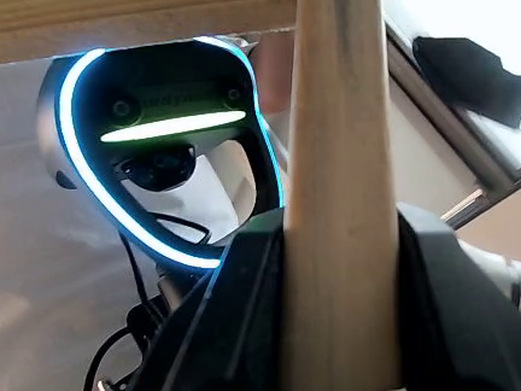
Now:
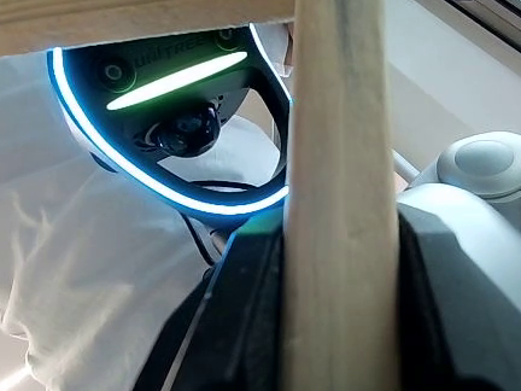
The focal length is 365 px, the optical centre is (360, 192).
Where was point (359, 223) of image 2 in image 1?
moved
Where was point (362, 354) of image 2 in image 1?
moved
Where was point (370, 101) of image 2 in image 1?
moved
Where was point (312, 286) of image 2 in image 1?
moved
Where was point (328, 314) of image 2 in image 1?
moved
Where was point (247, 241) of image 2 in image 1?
on the gripper
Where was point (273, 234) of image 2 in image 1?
on the gripper
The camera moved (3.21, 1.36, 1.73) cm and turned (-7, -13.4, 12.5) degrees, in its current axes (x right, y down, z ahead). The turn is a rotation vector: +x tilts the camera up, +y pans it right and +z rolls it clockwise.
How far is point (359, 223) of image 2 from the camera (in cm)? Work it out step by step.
In image 1: it moved, so can't triangulate
Estimated depth ≈ 7.2 cm
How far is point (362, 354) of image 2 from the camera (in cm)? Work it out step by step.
In image 1: it moved, so can't triangulate
Estimated depth ≈ 6.7 cm
